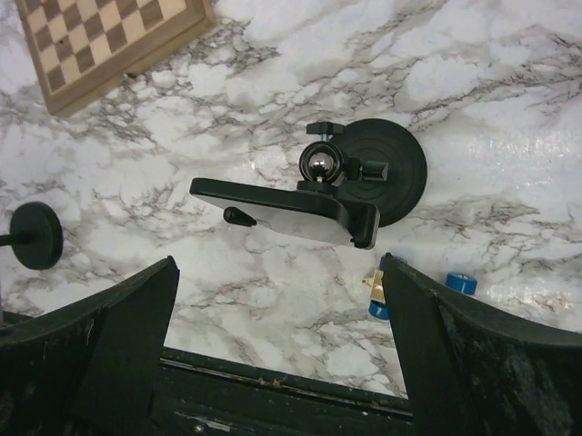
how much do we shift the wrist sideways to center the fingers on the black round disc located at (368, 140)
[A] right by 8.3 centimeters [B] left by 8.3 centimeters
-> A
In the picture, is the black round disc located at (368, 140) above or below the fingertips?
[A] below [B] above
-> B
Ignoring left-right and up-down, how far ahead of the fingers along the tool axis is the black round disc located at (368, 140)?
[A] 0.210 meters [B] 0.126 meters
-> A
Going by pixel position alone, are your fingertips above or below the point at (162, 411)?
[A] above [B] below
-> A
